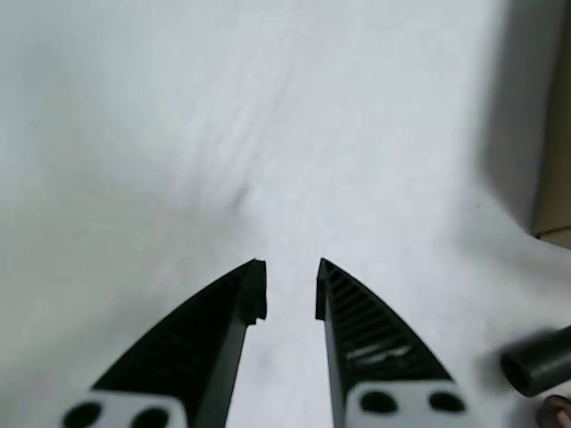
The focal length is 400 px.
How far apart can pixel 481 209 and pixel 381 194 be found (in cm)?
4.8

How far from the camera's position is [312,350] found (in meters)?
0.168

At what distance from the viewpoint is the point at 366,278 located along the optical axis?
0.178m

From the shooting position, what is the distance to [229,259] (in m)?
0.175

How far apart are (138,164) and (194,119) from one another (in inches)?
1.31

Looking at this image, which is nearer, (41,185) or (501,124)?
(41,185)

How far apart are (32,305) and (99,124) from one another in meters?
0.083

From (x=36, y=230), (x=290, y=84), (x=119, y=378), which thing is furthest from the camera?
(x=290, y=84)

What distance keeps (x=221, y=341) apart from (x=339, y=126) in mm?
131

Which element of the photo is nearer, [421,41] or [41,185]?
[41,185]

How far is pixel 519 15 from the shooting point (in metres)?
0.224

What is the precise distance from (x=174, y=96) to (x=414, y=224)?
12.8 cm

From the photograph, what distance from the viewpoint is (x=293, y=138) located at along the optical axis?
0.631 ft

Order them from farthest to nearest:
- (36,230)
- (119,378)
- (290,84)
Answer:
(290,84) → (36,230) → (119,378)

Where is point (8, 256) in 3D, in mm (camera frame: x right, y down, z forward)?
(-115, 18, 167)

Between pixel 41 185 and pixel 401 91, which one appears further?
pixel 401 91

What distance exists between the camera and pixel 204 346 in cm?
9.4

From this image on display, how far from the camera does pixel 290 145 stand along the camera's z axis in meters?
0.191

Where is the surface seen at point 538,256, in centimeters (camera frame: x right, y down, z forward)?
(11.8, 2.0, 18.8)

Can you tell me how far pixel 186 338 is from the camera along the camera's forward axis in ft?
0.318

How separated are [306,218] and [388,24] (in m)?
0.116

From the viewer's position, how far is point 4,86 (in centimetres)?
18.7

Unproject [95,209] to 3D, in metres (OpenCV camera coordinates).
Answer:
(-0.083, -0.002, 0.175)
